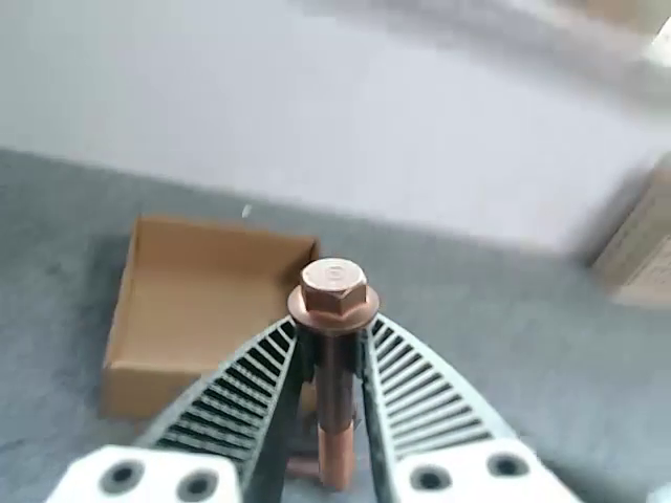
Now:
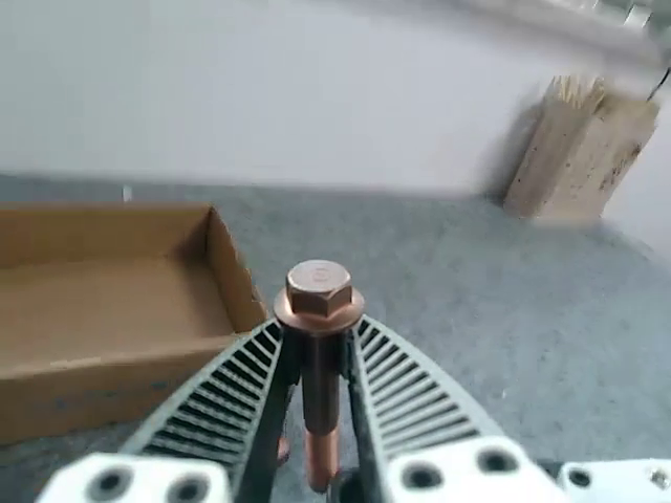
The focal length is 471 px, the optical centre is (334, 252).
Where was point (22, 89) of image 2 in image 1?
[183, 118]
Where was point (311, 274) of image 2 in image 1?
moved
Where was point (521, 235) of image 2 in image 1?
[602, 306]
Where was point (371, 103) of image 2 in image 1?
[473, 161]
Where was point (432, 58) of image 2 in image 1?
[540, 128]
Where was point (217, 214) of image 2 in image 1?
[320, 246]
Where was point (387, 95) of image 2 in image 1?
[490, 156]
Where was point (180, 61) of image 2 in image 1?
[312, 109]
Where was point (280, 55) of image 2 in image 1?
[398, 112]
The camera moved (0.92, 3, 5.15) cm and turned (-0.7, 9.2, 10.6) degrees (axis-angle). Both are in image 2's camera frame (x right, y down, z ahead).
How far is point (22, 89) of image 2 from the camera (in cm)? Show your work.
Match in image 1: (183, 118)
Lens distortion: small
Corrected for the turn = (183, 118) rotated by (0.7, -9.2, -10.6) degrees = (69, 141)
Disparity in y = 141 − 89 = 52 px
Pixels from centre = 141 − 252 = -111 px
Depth = (focal length × move down − pixels from centre × move ahead) / disparity = (471 × 3 − (-111) × 5.15) / 52 = (1413 − (-571.65)) / 52 = 1984.65 / 52 = 38.2 cm
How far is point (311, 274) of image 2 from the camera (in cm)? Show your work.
Match in image 1: it moved, so can't triangulate
Depth ≈ 11.5 cm
